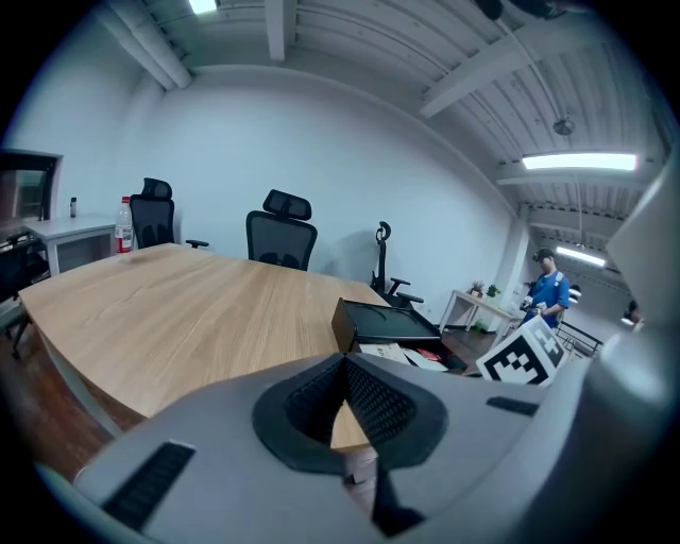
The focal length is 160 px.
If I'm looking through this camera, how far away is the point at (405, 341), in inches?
12.4 in

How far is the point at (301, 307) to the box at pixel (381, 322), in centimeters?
24.8 cm

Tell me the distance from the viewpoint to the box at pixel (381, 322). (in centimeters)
35.6 cm

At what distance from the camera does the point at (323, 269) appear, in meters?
1.710 m

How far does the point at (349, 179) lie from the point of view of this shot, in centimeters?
151.6 cm

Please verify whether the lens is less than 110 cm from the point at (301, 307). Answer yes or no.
yes

